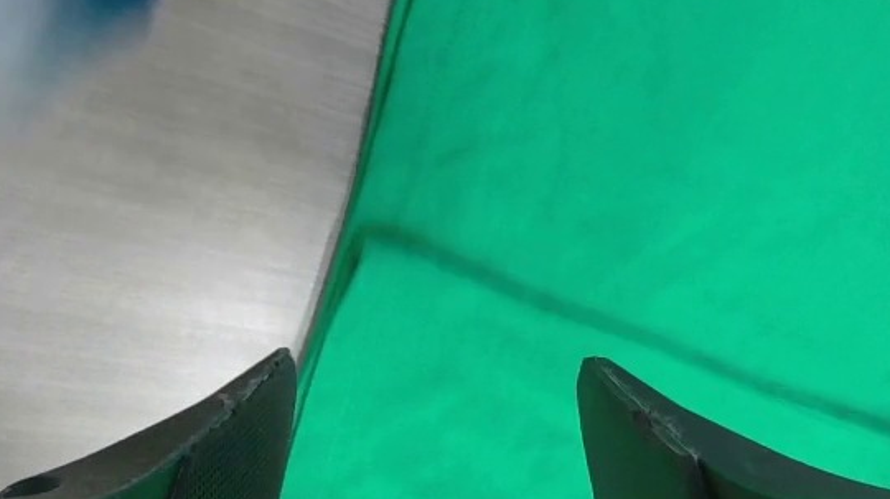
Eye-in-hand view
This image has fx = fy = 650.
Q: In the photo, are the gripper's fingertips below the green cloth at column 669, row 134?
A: Yes.
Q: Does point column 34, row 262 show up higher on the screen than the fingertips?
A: Yes.
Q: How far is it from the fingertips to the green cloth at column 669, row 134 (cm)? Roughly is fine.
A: Around 14 cm to the green cloth at column 669, row 134.
